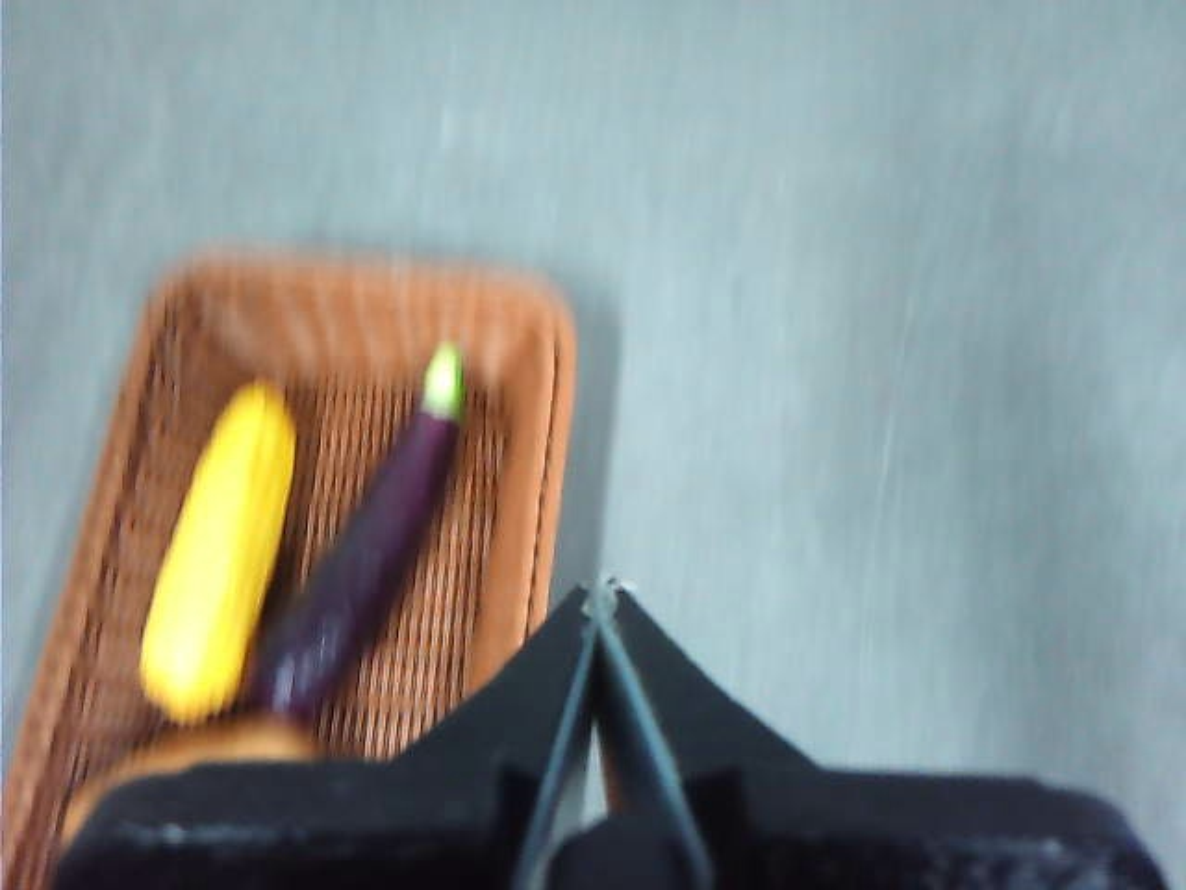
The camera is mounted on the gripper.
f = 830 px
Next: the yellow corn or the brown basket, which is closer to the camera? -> the yellow corn
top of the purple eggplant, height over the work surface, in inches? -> ~2.1 inches
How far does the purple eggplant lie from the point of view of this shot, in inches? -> ~13.7 inches
